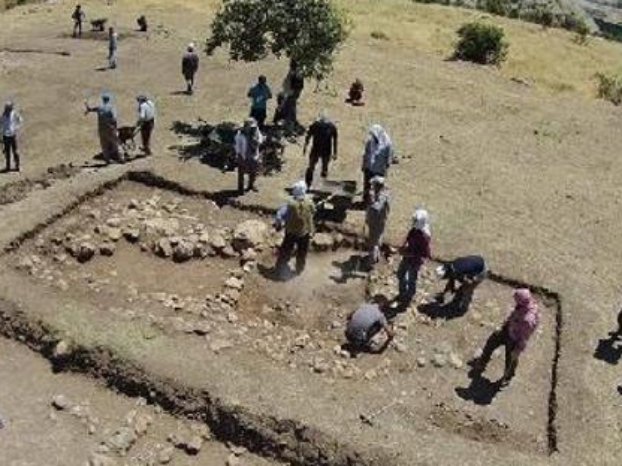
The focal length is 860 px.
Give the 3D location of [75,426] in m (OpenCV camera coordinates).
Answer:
(-3.85, 3.19, 14.36)

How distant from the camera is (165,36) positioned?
38451mm

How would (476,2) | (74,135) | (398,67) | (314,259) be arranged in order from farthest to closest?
(476,2) > (398,67) > (74,135) > (314,259)

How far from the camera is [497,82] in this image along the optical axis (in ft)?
118

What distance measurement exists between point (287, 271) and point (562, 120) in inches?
679

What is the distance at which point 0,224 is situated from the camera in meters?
18.9

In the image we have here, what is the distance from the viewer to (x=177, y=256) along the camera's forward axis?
60.9 ft

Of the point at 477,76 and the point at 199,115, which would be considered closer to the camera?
the point at 199,115

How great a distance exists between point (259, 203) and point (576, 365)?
841cm

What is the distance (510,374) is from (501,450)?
6.91 ft

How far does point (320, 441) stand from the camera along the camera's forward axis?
13.9 meters

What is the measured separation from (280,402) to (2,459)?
4384 millimetres

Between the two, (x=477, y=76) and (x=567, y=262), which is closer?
(x=567, y=262)

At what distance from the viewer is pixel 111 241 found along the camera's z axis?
18994 millimetres

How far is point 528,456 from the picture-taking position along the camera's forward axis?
13.8 m

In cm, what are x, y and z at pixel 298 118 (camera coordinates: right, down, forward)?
(-39, -368, 2785)

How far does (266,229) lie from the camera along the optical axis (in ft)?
64.2

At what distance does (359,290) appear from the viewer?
707 inches

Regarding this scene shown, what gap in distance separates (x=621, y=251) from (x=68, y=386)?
14.2 metres

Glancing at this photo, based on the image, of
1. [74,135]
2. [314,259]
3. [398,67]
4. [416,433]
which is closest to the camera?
[416,433]

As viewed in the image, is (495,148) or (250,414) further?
(495,148)

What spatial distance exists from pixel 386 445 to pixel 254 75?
20.8m

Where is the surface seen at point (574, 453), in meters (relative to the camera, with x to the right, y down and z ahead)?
(4.43, 3.70, 14.02)
